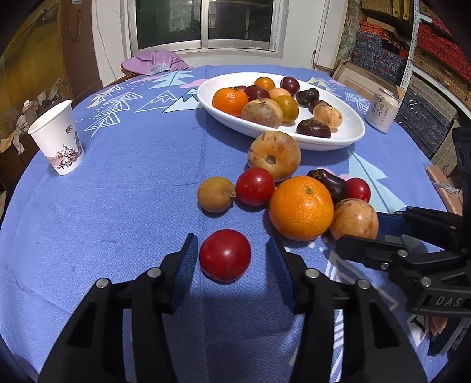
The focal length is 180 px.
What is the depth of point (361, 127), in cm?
19.5
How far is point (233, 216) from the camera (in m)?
0.142
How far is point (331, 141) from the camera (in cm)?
15.6
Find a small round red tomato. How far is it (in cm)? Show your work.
Pixel: (255, 185)
Edges: (246, 204), (264, 169)
Size in pixels = sqrt((264 - 246)**2 + (204 - 169)**2) = 39 px
Real size ~ 3.0 cm
Depth = focal length * real size / size in pixels = 180 * 3.0 / 39 = 13.8 cm
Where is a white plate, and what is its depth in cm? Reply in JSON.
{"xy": [350, 130], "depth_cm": 21.7}
